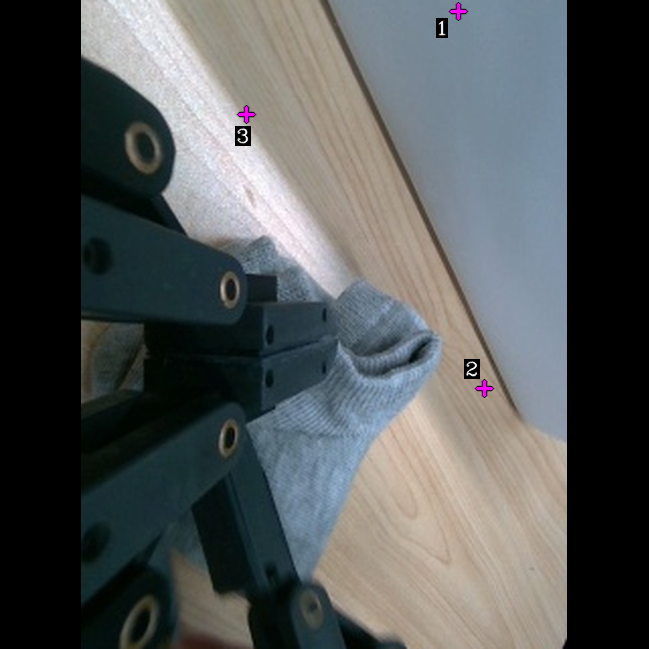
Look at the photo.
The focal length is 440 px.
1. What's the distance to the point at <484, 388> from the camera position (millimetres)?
225
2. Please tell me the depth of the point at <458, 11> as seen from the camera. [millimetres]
102
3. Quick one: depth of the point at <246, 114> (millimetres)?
118
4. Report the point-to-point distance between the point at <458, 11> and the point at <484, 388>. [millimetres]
172
